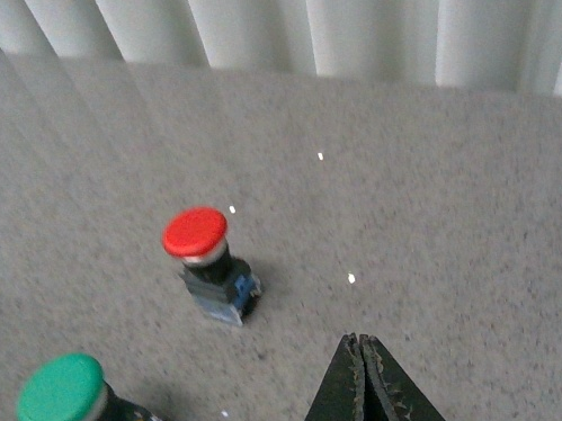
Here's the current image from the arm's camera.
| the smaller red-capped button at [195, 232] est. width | 4cm |
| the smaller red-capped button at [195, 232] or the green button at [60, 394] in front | the green button |
